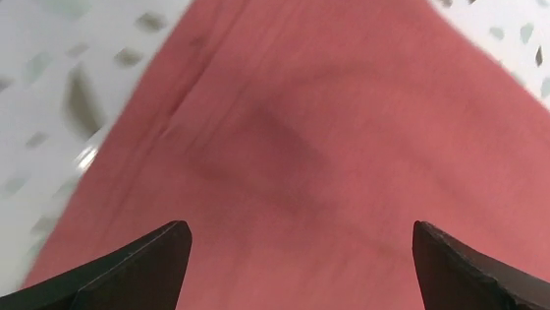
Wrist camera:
forward reach from the gripper tips to the red cloth at pixel (310, 115): 0.075 metres
